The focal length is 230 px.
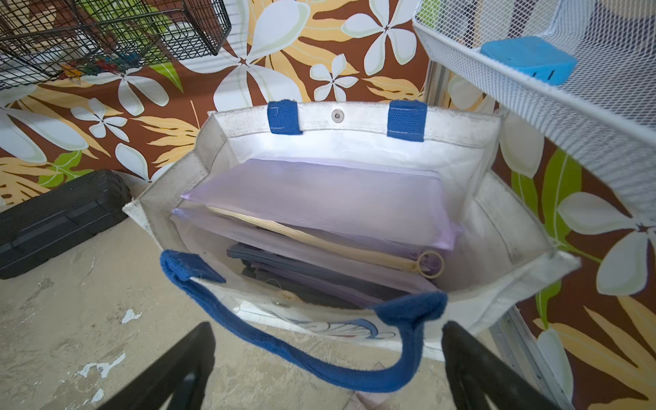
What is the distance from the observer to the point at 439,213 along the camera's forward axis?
0.188 meters

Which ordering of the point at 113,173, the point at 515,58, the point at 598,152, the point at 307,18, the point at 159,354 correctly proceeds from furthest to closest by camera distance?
the point at 113,173 > the point at 307,18 > the point at 159,354 > the point at 515,58 > the point at 598,152

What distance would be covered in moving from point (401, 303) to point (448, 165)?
17.3 cm

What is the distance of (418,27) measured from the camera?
222 mm

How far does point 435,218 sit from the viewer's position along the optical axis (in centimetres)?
18.4

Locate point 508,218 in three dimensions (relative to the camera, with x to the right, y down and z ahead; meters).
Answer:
(0.118, 0.009, 0.149)

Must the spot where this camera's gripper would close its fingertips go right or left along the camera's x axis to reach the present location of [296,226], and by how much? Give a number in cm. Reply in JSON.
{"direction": "left", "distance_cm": 2.6}

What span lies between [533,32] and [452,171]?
18.1 centimetres

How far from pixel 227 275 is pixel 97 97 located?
54.6cm

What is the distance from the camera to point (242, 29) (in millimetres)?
403

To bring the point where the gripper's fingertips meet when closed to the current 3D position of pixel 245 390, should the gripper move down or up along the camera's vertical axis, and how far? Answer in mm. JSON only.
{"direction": "down", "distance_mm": 172}

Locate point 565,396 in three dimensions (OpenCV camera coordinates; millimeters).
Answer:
(295, 221, 282)

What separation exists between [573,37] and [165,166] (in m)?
0.751

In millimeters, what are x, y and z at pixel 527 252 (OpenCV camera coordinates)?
(119, 27, 136)

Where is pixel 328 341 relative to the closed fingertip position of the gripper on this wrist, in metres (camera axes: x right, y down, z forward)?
(0.002, 0.126, 0.223)

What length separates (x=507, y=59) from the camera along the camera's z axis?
0.641ft

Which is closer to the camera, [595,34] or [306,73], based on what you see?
[595,34]

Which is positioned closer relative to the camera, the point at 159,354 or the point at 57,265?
the point at 159,354

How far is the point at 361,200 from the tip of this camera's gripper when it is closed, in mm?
131

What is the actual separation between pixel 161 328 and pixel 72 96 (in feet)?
1.531

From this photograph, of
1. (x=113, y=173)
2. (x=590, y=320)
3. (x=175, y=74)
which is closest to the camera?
(x=590, y=320)

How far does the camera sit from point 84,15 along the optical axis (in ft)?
1.212

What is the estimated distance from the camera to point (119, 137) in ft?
1.721

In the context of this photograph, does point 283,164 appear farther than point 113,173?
No

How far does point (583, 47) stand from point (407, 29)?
28.5 cm

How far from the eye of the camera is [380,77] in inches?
18.92

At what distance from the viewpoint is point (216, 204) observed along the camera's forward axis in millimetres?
211
